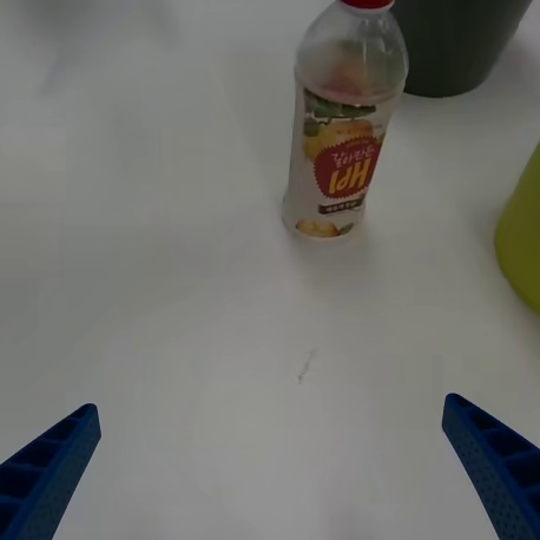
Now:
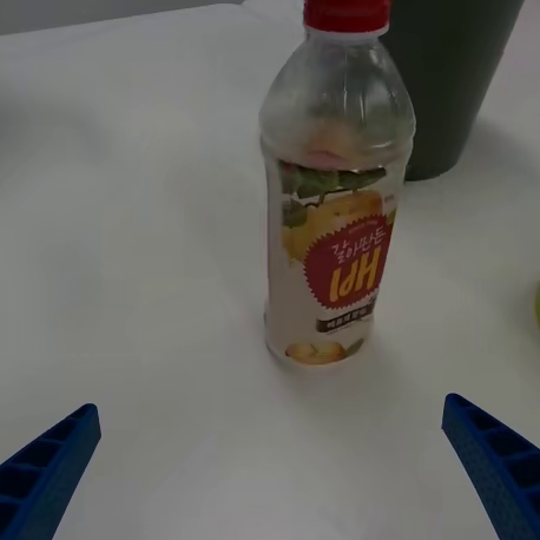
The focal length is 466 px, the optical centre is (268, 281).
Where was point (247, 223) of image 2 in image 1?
[284, 116]
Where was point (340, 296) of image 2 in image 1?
[336, 190]
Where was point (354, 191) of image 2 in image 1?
[352, 119]
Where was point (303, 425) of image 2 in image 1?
[298, 277]
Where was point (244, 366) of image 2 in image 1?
[264, 231]
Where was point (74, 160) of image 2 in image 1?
[143, 36]
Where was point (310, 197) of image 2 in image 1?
[322, 117]
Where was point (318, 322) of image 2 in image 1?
[320, 206]
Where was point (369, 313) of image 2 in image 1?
[359, 205]
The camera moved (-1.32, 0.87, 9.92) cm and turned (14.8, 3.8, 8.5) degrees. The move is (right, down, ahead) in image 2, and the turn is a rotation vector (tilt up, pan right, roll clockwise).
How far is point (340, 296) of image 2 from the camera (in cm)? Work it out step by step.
In image 1: (336, 190)
Lens distortion: small
Without the rotation = (336, 190) rotated by (-14.8, -3.8, -8.5) degrees = (299, 305)
Shift in x = 299 − 340 = -41 px
Pixels from centre = 299 − 268 = 31 px
Depth = (focal length × move right − pixels from centre × move ahead) ÷ shift = (466 × (-1.32) − 31 × 9.92) ÷ (-41) = (-615.12 − 307.52) ÷ (-41) = -922.64 ÷ (-41) = 22.5 cm
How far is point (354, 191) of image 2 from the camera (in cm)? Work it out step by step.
In image 1: (352, 119)
Lens distortion: small
Without the rotation = (352, 119) rotated by (-14.8, -3.8, -8.5) degrees = (302, 238)
Shift in x = 302 − 354 = -52 px
Pixels from centre = 302 − 268 = 34 px
Depth = (focal length × move right − pixels from centre × move ahead) ÷ shift = (466 × (-1.32) − 34 × 9.92) ÷ (-52) = (-615.12 − 337.28) ÷ (-52) = -952.4 ÷ (-52) = 18.3 cm
